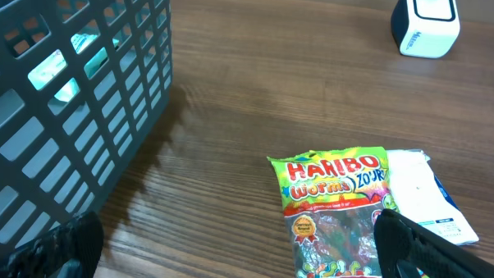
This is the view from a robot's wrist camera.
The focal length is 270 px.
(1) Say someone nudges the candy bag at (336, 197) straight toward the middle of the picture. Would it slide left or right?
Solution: left
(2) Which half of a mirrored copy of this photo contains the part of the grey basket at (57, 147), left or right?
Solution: right
